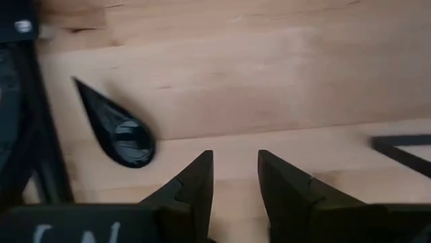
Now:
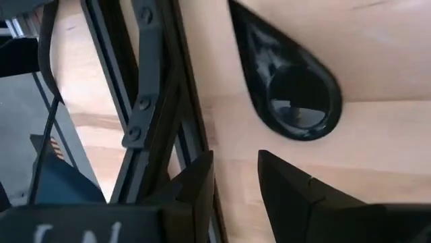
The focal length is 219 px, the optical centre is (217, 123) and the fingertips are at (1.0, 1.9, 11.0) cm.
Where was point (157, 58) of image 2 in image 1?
[16, 111]
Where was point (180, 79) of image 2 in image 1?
[40, 128]
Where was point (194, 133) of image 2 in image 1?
[54, 171]
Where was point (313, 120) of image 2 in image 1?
[140, 153]
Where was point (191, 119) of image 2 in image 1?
[51, 160]
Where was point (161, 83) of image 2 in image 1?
[20, 130]
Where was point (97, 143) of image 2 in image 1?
out of view
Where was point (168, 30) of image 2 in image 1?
[29, 94]
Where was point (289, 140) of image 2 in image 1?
[129, 168]
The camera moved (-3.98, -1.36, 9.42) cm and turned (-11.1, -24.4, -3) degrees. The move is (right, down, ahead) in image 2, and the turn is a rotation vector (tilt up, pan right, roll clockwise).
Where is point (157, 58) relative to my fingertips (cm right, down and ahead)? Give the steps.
Match in image 1: (16, 111)
Lens distortion: small
Without the rotation = (16, 111) rotated by (11.1, 24.4, 3) degrees = (144, 68)
Parallax in x = 144 − 157 = -13 px
Pixels from centre = 144 − 217 = -73 px
Depth = (focal length × move right − pixels from centre × move ahead) ÷ parallax = (219 × (-3.98) − (-73) × 9.42) ÷ (-13) = (-871.62 − (-687.66)) ÷ (-13) = -183.96 ÷ (-13) = 14.2 cm
Right of the camera = (x − centre x) × depth ÷ focal length = (157 − 217) × 14.2 ÷ 219 = -3.9 cm
Down from the camera = (y − centre y) × depth ÷ focal length = (58 − 123) × 14.2 ÷ 219 = -4.2 cm
From the fingertips = (right, down, depth) − fingertips = (-3.9, -4.2, 14.2) − (1.0, 1.9, 11.0) = (-4.9, -6.1, 3.2) cm
Would closing now pinch that exact spot? no
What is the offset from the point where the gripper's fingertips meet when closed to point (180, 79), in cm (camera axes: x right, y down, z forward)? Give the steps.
Match in image 1: (40, 128)
Lens distortion: small, but the parallax is too slight for a reliable depth
Estimated depth ≈ 15.2 cm
Right of the camera = (x − centre x) × depth ÷ focal length = (180 − 217) × 15.2 ÷ 219 = -2.6 cm
Down from the camera = (y − centre y) × depth ÷ focal length = (79 − 123) × 15.2 ÷ 219 = -3.1 cm
From the fingertips = (right, down, depth) − fingertips = (-2.6, -3.1, 15.2) − (1.0, 1.9, 11.0) = (-3.6, -5.0, 4.2) cm
Would closing now pinch that exact spot? no
